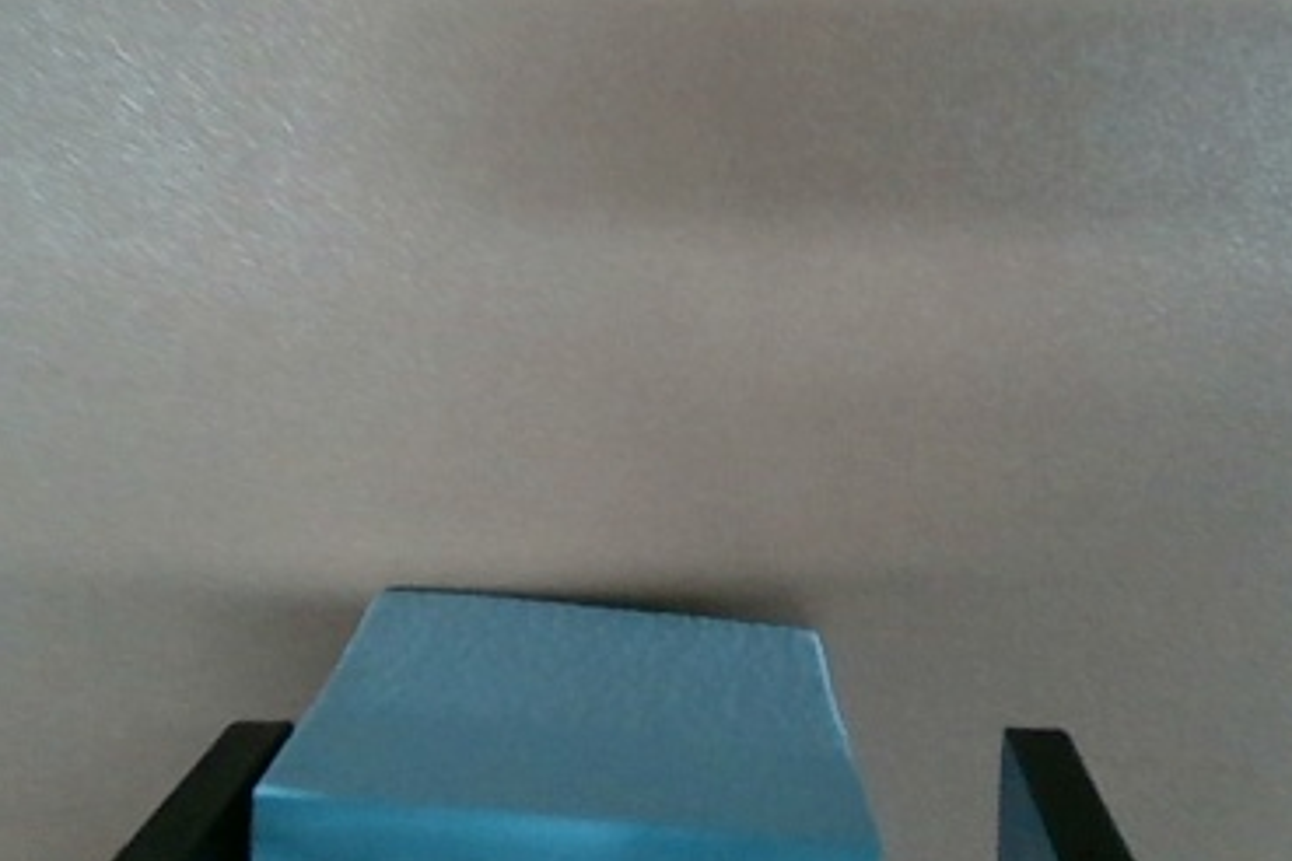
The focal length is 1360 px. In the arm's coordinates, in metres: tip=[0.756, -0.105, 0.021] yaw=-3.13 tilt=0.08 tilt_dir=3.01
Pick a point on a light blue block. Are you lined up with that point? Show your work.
Light blue block: at (568, 834)
Spot straight below the gripper: (647, 818)
Gap right in the image ≈ -0.008 m
Gap up in the image ≈ 0.016 m
Image right, in the arm's axes = (cos(yaw), sin(yaw)) = (cos(-3.13), sin(-3.13)) = (-1.000, -0.012)
Image up, in the arm's axes = (-sin(yaw), cos(yaw)) = (0.012, -1.000)
Move = gap right · image right + gap up · image up = -0.008 · (-1.000, -0.012) + 0.016 · (0.012, -1.000) = (0.008, -0.016) m
New position = tip + move = (0.756, -0.105) + (0.008, -0.016) = (0.764, -0.121) m
Distance to move = √(0.008² + (-0.016)²) = 0.018 m
Lined up (within 0.02 m)? 0.018 < 0.02, so yes
